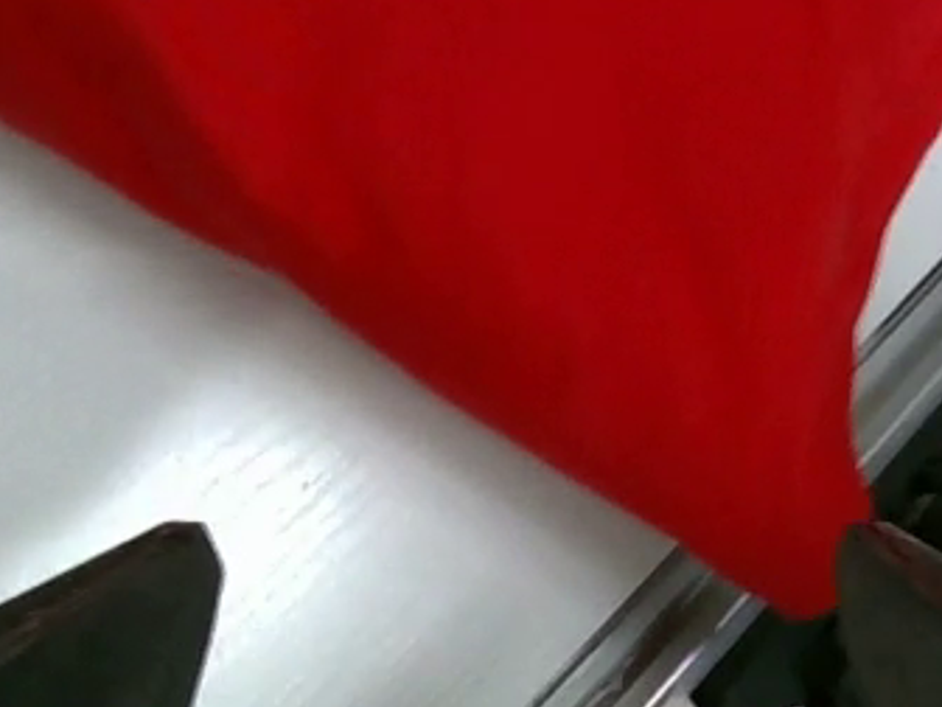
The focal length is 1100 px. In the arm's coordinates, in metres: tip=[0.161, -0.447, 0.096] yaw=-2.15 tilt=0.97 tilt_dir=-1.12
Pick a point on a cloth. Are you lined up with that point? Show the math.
Cloth: at (559, 43)
Spot straight below the gripper: (268, 468)
Offset right in the picture: about 0.041 m
Offset up in the picture: about 0.080 m
Picture right, in the arm's axes = (cos(yaw), sin(yaw)) = (cos(-2.15), sin(-2.15)) = (-0.547, -0.837)
Picture up, in the arm's axes = (-sin(yaw), cos(yaw)) = (0.837, -0.547)
Move = offset right * picture right + offset up * picture up = 0.041 * (-0.547, -0.837) + 0.080 * (0.837, -0.547) = (0.045, -0.078) m
New position = tip + move = (0.161, -0.447) + (0.045, -0.078) = (0.206, -0.525) m
Distance to move = sqrt(0.045^2 + (-0.078)^2) = 0.090 m
Lined up (within 0.02 m)? 0.090 >= 0.02, so no
